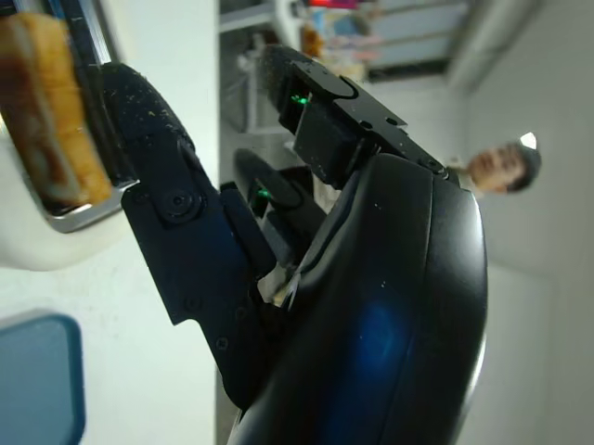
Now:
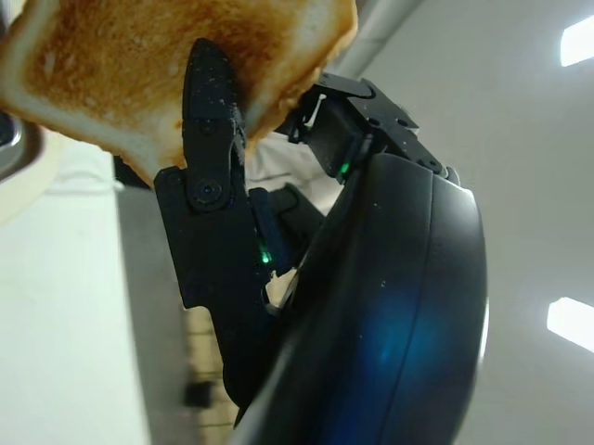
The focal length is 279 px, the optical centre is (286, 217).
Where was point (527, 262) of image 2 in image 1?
out of view
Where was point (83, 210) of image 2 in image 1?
hidden
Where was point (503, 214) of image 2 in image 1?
out of view
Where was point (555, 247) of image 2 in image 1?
out of view
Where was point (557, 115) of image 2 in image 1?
out of view
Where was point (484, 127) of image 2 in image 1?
out of view
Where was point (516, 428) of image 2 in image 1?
out of view
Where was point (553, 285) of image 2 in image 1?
out of view
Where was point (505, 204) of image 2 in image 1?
out of view
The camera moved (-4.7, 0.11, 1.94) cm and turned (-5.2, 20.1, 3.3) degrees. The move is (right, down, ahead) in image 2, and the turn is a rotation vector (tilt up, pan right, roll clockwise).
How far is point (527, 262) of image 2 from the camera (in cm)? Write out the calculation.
Match in image 1: out of view, so can't triangulate
Estimated depth ≈ 208.2 cm
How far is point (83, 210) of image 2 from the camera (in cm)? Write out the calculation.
Match in image 1: hidden, so can't triangulate
Estimated depth ≈ 39.4 cm
